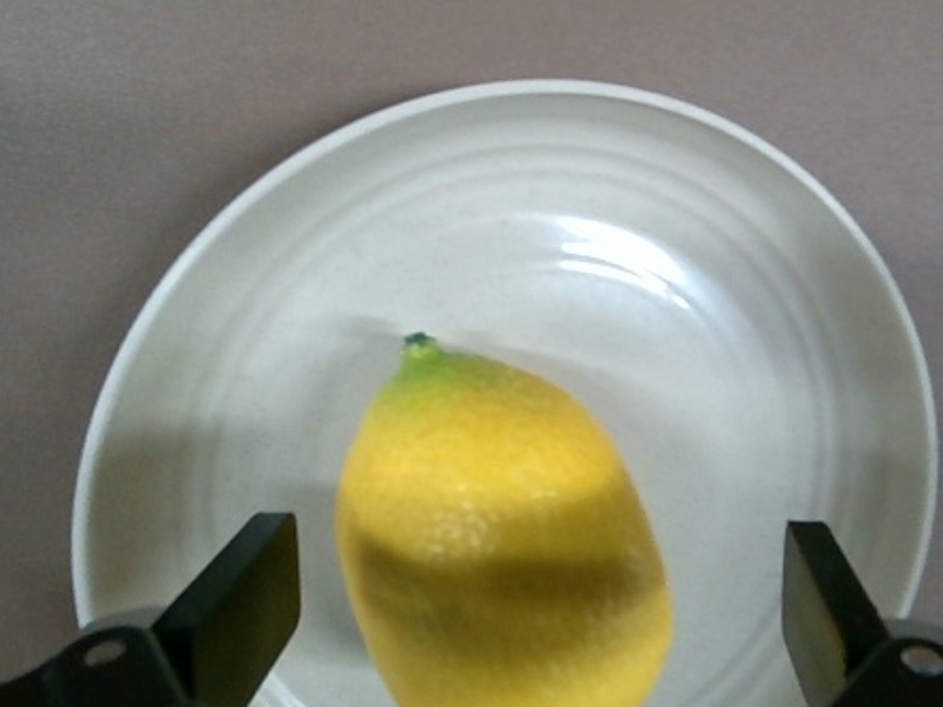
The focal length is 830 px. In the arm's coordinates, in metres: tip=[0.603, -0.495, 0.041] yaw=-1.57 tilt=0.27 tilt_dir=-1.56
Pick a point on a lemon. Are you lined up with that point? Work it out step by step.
Lemon: pixel (501, 567)
Spot straight below the gripper: (542, 559)
Offset right in the image ~ -0.011 m
Offset up in the image ~ 0.009 m
Image right, in the arm's axes = (cos(yaw), sin(yaw)) = (cos(-1.57), sin(-1.57)) = (0.001, -1.000)
Image up, in the arm's axes = (-sin(yaw), cos(yaw)) = (1.000, 0.001)
Move = offset right * image right + offset up * image up = -0.011 * (0.001, -1.000) + 0.009 * (1.000, 0.001) = (0.009, 0.011) m
New position = tip + move = (0.603, -0.495) + (0.009, 0.011) = (0.612, -0.484) m
Length of the move = sqrt(0.009**2 + 0.011**2) = 0.014 m
Lined up (within 0.02 m)? 0.014 < 0.02, so yes
